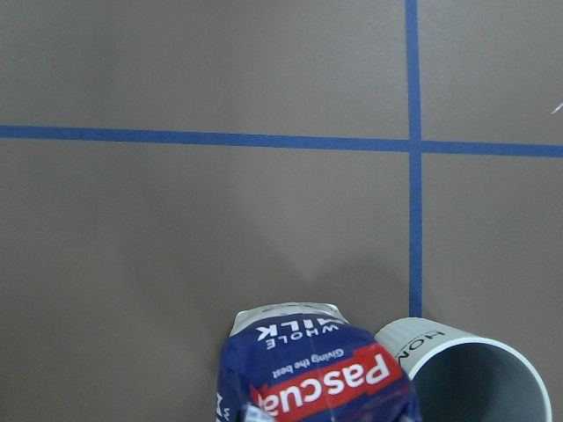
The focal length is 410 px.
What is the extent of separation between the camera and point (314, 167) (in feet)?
1.053

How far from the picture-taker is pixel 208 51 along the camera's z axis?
0.329 meters

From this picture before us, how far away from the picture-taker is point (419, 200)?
0.320 m

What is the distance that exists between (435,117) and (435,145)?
23 millimetres

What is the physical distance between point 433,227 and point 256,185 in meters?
0.141

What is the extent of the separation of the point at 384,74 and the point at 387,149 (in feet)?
0.205

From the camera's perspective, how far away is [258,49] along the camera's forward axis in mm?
330

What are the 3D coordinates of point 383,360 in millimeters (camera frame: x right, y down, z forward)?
(49, 71, 197)

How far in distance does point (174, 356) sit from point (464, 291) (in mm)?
225

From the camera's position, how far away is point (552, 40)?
337 mm

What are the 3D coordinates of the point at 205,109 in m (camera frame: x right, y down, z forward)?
(-0.061, -0.082, 0.324)

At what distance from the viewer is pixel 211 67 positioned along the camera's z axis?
0.328 m

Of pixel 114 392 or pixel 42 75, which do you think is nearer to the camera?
pixel 114 392

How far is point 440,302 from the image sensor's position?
0.312m

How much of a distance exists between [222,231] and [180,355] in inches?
3.81

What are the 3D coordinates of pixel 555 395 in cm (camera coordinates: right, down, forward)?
(20.7, 13.8, 30.7)

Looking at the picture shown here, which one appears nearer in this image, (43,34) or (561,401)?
(561,401)

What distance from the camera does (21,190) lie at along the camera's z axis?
0.315 metres

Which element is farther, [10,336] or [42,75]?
[42,75]

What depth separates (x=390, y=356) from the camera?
0.200m

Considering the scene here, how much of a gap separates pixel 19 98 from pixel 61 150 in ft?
0.182
